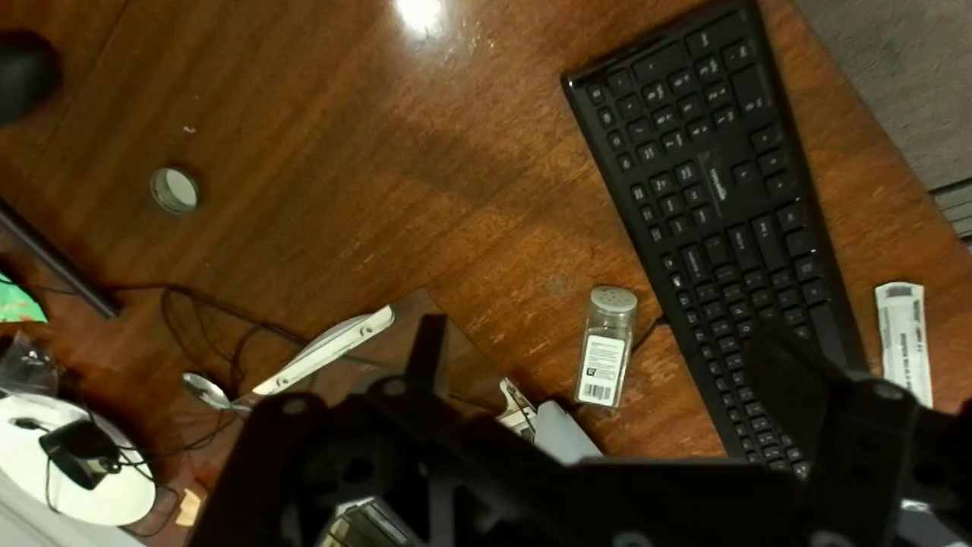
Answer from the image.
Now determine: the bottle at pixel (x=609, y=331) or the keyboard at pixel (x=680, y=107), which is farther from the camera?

the bottle

